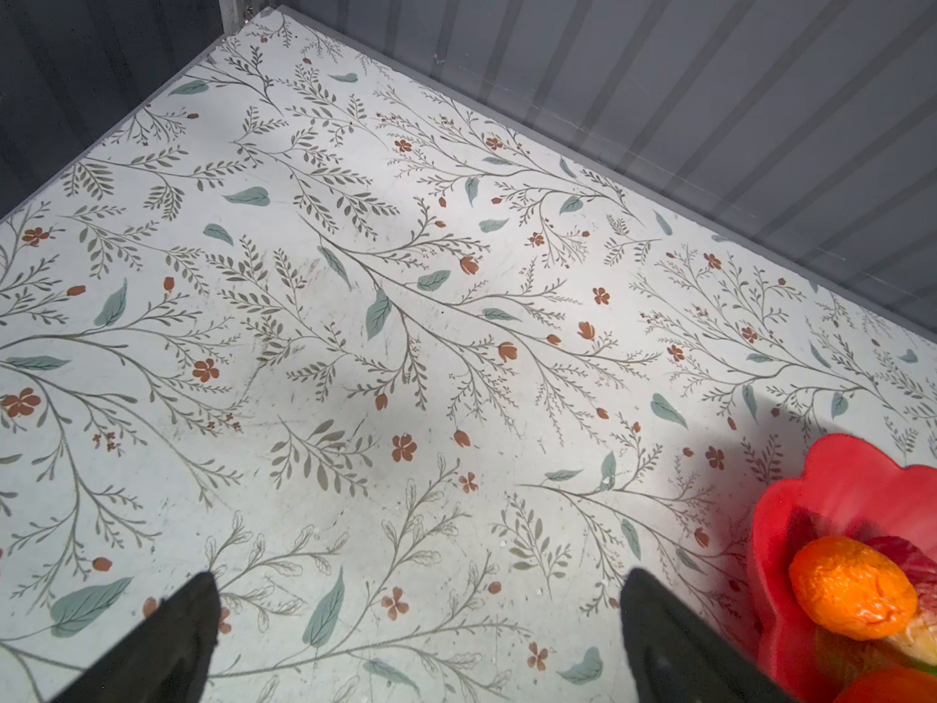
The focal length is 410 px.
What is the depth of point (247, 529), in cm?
21.7
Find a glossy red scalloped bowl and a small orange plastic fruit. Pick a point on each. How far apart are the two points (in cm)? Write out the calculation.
Glossy red scalloped bowl: at (854, 495), depth ≈ 27.8 cm
Small orange plastic fruit: at (854, 591), depth ≈ 23.2 cm
Gap in the image plane ≈ 6.2 cm
Depth gap = 27.8 − 23.2 = 4.6 cm
Total distance = √(gap in the image plane² + depth gap²) = √(6.2² + 4.6²) = 7.7 cm
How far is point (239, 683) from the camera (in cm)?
19.1
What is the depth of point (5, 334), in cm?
23.0
